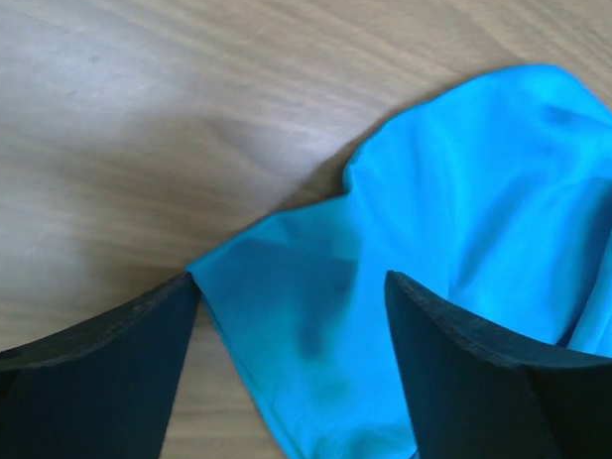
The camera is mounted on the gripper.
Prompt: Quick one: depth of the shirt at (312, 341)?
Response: Looks like 16.9 cm.

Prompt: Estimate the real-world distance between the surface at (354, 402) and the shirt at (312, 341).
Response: It comes to 4.0 cm.

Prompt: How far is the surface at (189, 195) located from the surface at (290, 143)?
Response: Best guess: 4.4 cm.

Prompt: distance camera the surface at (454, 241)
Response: 18.6 cm.

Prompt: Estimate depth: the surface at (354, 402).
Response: About 18.2 cm.

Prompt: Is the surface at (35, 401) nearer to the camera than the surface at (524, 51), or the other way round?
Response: I'd say the surface at (35, 401).

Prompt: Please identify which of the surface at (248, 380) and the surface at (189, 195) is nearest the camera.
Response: The surface at (189, 195) is in front.

